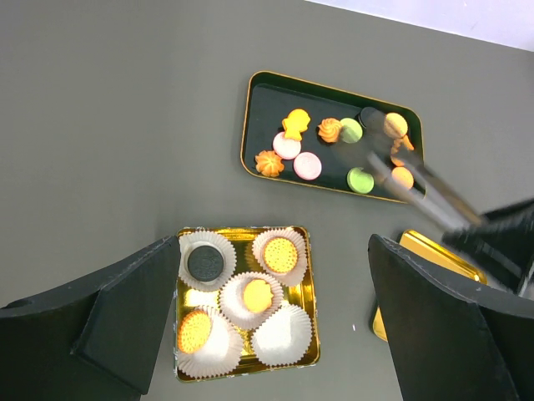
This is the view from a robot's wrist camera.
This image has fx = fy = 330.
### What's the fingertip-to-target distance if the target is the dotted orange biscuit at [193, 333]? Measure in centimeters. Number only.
27.8

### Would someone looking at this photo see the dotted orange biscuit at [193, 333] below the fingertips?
yes

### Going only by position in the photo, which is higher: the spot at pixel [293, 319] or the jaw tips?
the jaw tips

